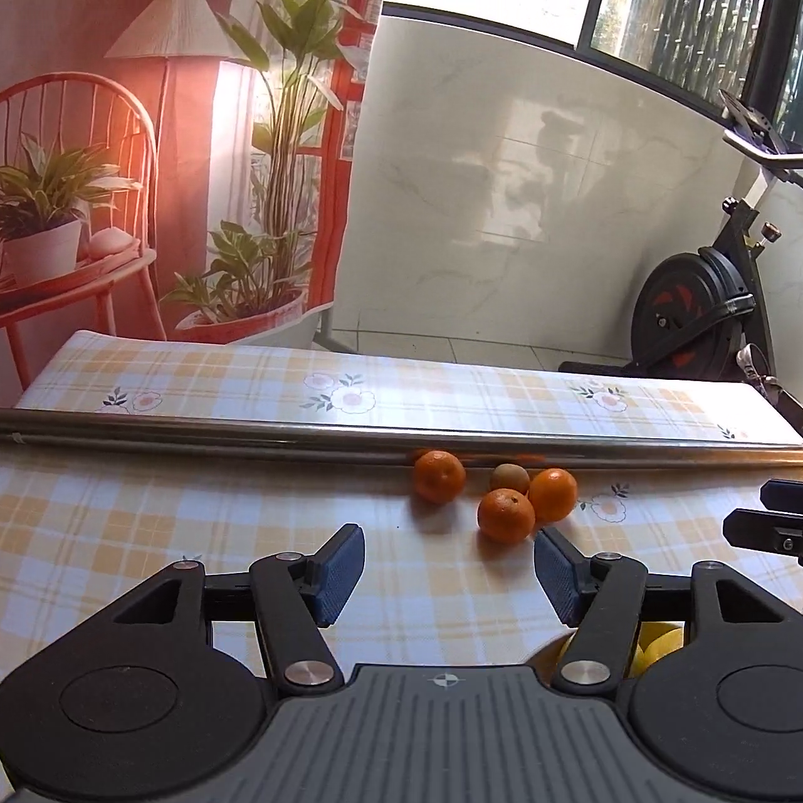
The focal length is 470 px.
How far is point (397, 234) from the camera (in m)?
1.27
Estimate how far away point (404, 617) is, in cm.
24.5
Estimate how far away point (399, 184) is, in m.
1.17
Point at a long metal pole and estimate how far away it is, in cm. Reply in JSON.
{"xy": [393, 442], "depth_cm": 32.4}
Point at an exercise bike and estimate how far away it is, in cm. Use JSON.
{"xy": [707, 314], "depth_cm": 109.7}
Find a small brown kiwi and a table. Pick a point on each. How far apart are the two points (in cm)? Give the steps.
Small brown kiwi: at (509, 478), depth ≈ 32.4 cm
Table: at (143, 502), depth ≈ 25.7 cm
Gap across the image ≈ 24.3 cm
Depth gap = 32.4 − 25.7 = 6.7 cm
Straight-line distance = √(gap across the image² + depth gap²) = √(24.3² + 6.7²) = 25.2 cm
